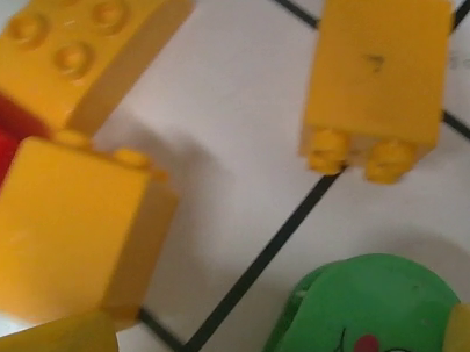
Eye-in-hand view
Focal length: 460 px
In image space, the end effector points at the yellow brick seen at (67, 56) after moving up.
